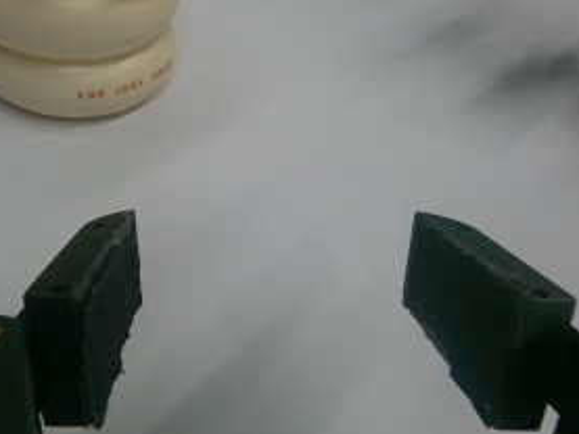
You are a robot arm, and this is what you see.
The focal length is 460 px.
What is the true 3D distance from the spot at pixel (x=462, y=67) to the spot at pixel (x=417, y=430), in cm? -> 27
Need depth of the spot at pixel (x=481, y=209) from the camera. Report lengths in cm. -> 25
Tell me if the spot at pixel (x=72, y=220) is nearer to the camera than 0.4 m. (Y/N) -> Y.
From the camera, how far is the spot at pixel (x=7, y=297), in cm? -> 15
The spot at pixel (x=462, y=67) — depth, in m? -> 0.34
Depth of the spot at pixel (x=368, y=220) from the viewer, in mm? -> 227
